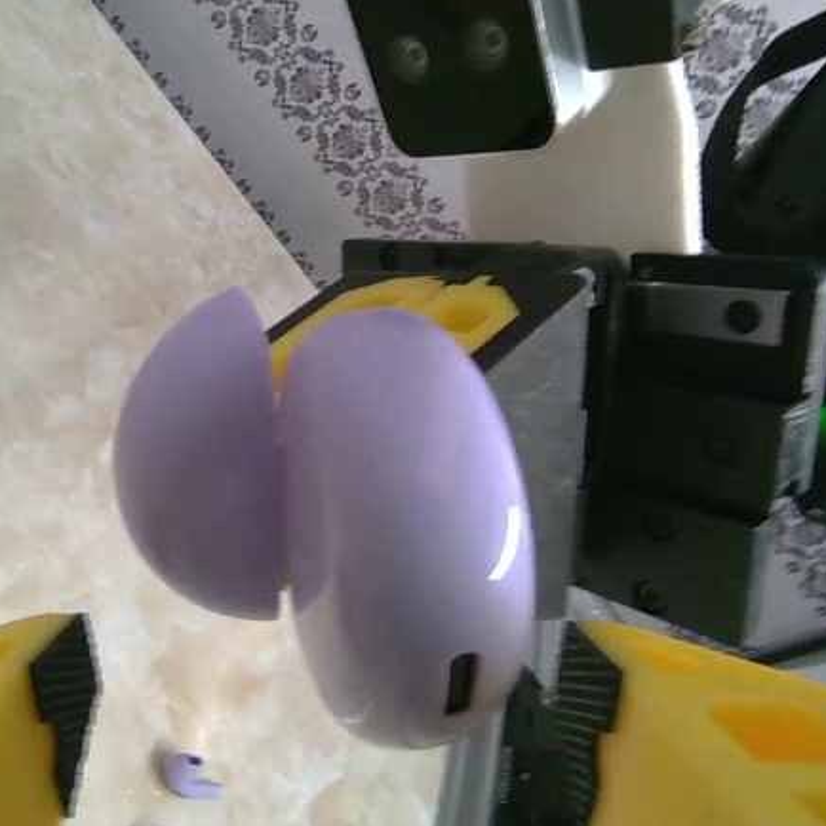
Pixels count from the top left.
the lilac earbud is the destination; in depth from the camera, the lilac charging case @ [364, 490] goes farther
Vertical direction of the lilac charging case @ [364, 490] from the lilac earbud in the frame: up
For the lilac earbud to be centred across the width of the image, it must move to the right.
